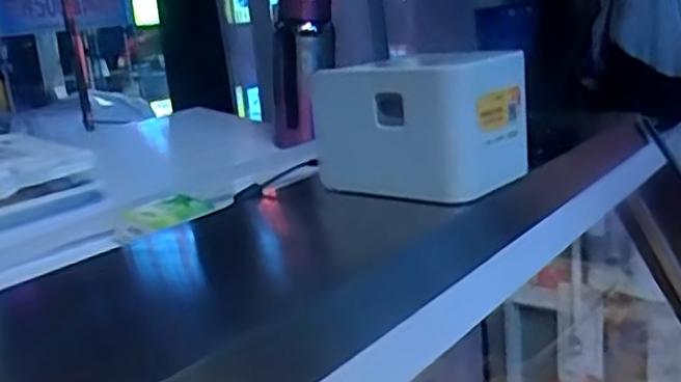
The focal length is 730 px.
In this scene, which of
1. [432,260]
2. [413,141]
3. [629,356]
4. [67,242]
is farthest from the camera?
[629,356]

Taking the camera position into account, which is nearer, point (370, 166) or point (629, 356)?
point (370, 166)

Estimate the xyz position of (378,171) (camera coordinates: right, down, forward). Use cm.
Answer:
(2.9, -1.5, 55.8)

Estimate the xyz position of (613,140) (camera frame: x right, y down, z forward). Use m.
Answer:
(0.291, -0.054, 0.775)

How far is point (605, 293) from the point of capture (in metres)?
1.749

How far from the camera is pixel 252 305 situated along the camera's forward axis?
63.5 cm

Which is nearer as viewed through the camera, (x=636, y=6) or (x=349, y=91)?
(x=349, y=91)

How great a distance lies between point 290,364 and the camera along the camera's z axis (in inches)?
14.31

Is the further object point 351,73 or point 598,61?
point 598,61

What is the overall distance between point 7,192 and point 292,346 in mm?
410

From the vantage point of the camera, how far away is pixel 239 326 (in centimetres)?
63.4

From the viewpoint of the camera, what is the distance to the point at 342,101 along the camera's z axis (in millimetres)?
577

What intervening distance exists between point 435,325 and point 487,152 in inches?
6.50

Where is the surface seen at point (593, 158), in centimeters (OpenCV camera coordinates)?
(25.7, -3.3, 73.7)

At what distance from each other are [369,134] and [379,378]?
0.747 feet

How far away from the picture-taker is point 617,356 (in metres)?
1.693

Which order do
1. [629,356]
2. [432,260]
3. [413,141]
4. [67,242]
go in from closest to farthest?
[432,260] < [413,141] < [67,242] < [629,356]

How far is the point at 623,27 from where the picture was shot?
172.1 cm

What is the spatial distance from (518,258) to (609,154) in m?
0.287

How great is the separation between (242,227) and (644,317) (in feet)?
4.533

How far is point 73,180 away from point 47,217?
0.147 ft

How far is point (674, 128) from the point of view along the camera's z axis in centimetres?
168.2

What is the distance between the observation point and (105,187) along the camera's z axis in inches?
29.65
